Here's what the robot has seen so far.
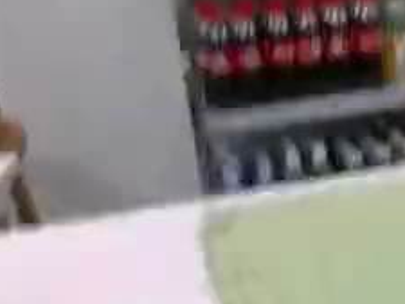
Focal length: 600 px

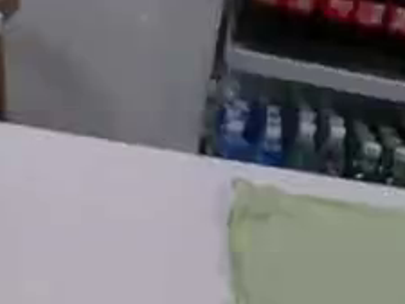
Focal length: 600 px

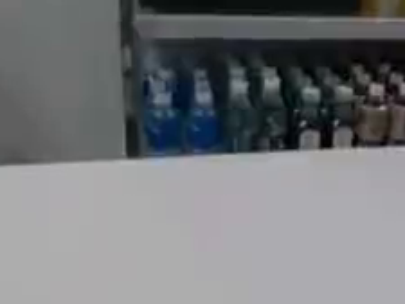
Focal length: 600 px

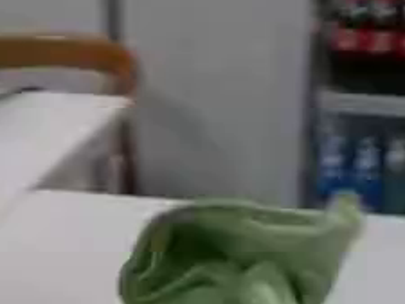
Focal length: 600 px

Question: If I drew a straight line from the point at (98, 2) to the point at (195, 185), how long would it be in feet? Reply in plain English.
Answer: ~2.2 feet

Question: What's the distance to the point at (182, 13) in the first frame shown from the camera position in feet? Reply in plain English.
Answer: About 4.0 feet from the camera.

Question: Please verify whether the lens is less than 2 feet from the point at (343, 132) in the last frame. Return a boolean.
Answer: false

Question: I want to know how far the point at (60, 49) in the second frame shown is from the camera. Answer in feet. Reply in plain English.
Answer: Approximately 5.9 feet.

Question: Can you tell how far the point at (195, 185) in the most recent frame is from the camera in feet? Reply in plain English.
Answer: Its depth is about 6.9 feet.

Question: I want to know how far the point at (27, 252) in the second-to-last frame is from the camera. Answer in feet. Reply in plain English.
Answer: The camera is 1.0 feet from the point at (27, 252) in the second-to-last frame.

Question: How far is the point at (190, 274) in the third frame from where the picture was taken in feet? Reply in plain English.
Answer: It's 1.0 feet away.

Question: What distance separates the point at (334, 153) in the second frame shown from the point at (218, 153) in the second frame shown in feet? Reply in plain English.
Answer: Close to 0.8 feet.

